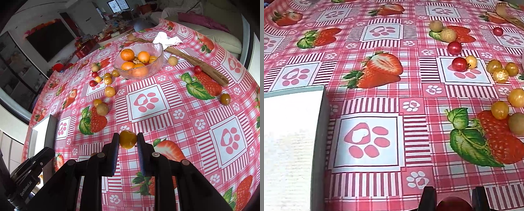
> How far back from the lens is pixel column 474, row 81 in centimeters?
About 29 centimetres
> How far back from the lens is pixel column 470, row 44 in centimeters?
About 37 centimetres
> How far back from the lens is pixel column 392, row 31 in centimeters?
About 40 centimetres
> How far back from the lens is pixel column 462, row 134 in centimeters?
About 22 centimetres
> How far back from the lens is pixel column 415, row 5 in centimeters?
About 51 centimetres
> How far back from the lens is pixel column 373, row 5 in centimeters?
About 52 centimetres
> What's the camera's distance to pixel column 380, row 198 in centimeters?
About 18 centimetres
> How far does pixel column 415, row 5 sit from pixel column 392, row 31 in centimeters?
About 17 centimetres
